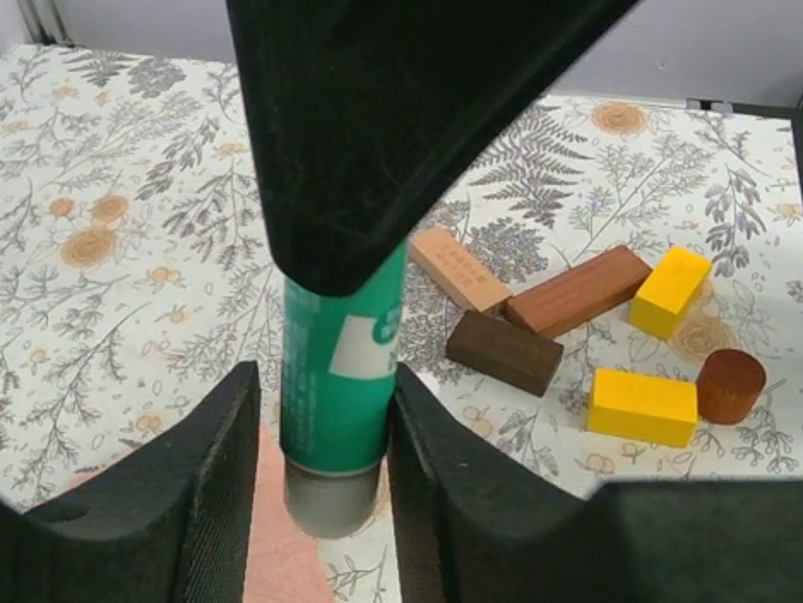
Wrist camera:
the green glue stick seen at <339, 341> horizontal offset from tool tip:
Right 3 mm.
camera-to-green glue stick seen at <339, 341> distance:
111 mm.
